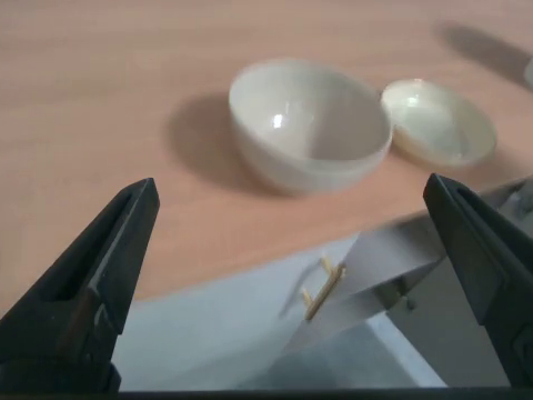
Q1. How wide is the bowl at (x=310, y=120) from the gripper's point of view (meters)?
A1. 0.131

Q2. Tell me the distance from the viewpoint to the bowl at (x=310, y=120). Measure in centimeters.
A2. 35.7

